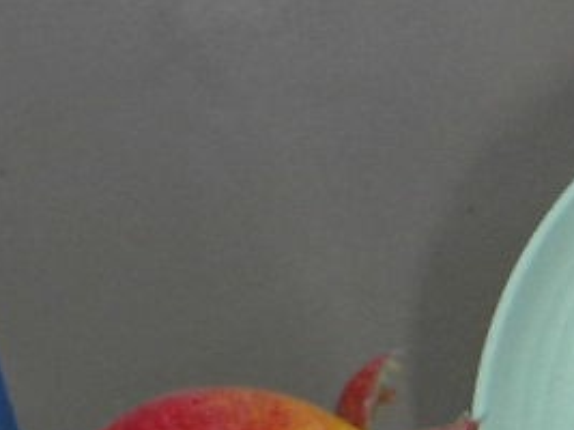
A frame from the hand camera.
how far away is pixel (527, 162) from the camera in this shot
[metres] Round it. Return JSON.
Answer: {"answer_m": 0.31}
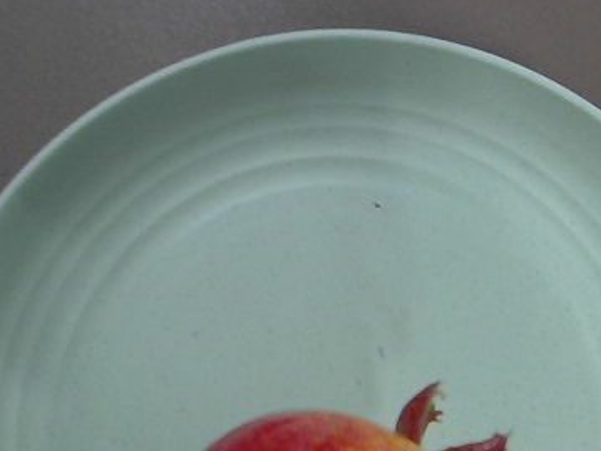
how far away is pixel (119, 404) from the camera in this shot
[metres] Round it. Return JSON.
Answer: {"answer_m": 0.22}
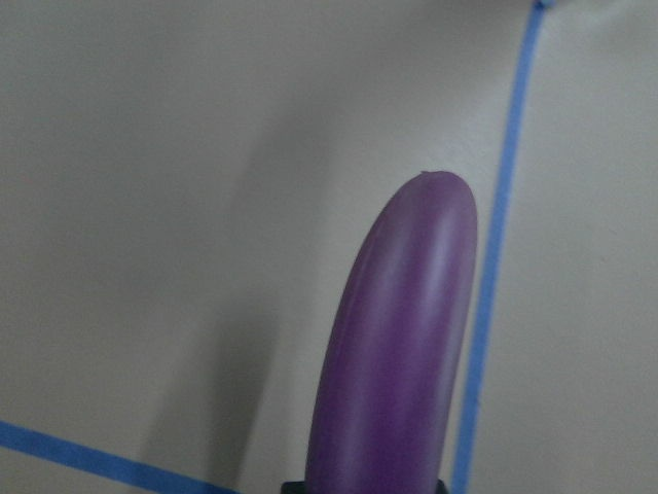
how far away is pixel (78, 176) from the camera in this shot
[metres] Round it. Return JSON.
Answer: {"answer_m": 0.24}
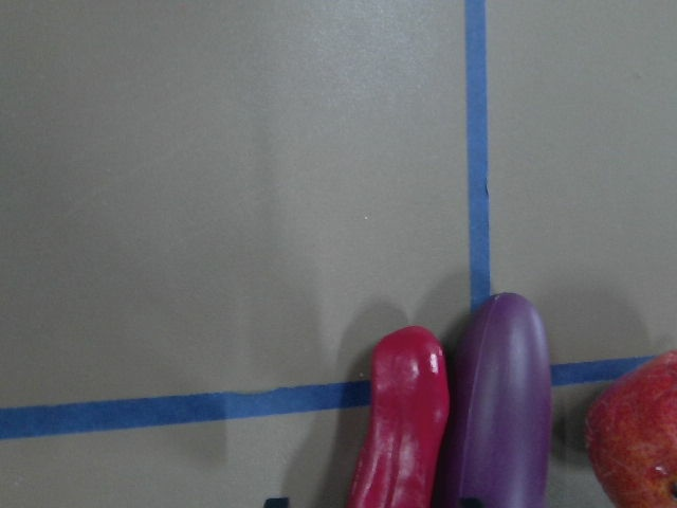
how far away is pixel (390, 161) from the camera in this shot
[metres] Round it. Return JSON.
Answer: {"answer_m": 0.19}
